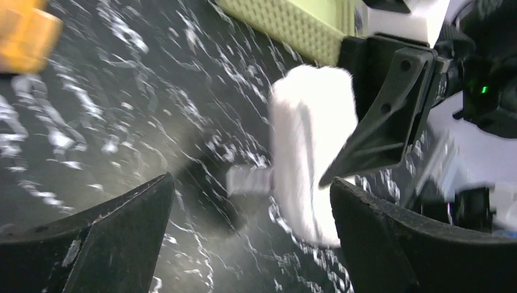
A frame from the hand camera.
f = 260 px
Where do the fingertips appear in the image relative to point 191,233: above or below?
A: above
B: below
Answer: A
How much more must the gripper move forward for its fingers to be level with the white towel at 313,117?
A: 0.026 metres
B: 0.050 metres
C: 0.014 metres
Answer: B
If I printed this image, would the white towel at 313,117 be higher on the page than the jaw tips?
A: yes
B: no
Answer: A
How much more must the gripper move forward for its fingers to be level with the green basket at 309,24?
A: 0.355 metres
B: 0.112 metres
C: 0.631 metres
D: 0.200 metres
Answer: A
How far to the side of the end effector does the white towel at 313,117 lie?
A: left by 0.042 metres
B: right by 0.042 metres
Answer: B
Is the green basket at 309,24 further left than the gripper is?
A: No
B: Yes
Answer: A
